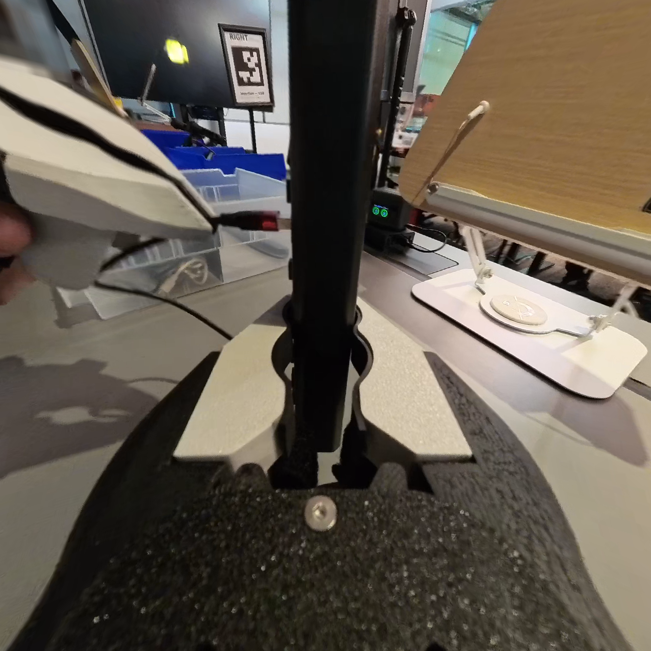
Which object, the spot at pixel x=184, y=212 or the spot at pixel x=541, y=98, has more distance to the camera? the spot at pixel x=541, y=98
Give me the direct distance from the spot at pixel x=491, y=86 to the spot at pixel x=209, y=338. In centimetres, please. approx. 37.3 centimeters
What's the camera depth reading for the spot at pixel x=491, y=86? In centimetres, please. approx. 26.8 centimeters
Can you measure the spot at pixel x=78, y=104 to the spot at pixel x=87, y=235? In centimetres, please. approx. 5.4 centimeters
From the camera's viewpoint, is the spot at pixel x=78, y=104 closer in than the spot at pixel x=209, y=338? yes
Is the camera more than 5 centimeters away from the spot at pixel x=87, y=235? yes
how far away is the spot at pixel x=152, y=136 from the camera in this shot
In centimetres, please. approx. 118.9 centimeters
